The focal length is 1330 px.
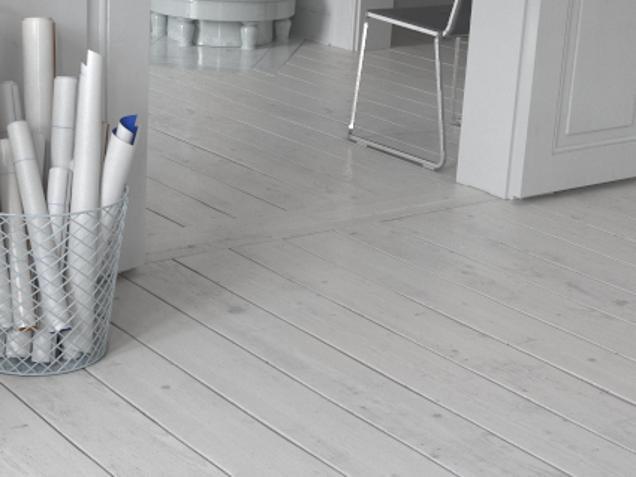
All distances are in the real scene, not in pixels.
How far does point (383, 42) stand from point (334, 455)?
438 centimetres

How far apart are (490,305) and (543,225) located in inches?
28.8

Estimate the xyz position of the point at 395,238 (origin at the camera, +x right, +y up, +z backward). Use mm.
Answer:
(212, 1, -3650)

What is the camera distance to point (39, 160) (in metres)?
2.71

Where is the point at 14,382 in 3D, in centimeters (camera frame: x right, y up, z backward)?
(-60, -28, -261)

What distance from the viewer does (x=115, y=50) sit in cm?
300

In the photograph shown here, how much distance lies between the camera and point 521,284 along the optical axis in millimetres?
3347

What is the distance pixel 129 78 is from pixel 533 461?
1294 millimetres

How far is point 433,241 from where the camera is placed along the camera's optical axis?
3.64 m

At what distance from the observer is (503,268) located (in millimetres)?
3462

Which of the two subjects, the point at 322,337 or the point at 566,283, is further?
the point at 566,283

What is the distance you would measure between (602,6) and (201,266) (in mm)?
1539

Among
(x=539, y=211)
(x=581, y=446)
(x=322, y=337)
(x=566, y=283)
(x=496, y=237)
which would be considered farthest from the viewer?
(x=539, y=211)

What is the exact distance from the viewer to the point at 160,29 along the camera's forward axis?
655 centimetres

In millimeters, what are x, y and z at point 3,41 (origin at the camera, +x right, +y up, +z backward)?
(-665, 418, -2776)

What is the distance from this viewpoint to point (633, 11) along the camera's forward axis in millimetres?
4102

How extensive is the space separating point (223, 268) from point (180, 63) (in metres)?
2.74

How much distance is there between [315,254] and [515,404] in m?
0.95

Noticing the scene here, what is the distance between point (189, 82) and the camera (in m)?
5.51

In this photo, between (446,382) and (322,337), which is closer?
(446,382)

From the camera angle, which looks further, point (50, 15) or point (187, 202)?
point (187, 202)

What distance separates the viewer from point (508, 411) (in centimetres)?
263

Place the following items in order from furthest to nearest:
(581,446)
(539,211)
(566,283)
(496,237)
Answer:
1. (539,211)
2. (496,237)
3. (566,283)
4. (581,446)
